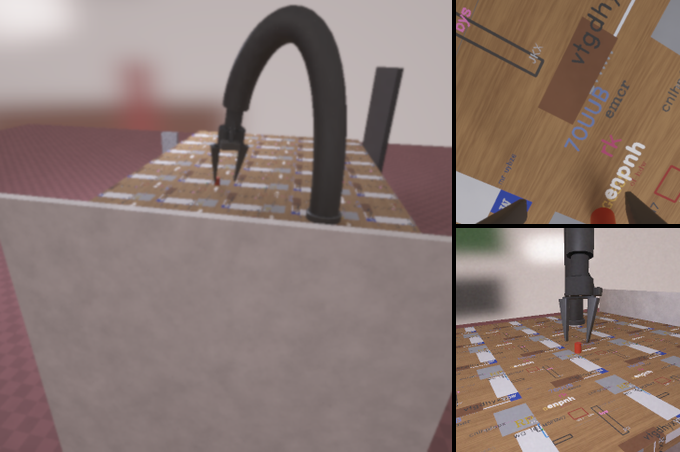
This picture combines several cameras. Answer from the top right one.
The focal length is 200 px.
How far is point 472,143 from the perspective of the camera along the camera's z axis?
152mm

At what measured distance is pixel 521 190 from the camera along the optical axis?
6.06 inches

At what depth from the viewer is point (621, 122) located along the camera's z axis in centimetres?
13.7

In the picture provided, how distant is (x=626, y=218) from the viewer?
14.8cm

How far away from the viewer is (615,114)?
13.7 centimetres

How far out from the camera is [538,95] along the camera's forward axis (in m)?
0.142

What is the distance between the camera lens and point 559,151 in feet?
0.479

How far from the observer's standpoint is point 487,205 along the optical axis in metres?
0.159

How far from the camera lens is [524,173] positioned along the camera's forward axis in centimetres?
15.2
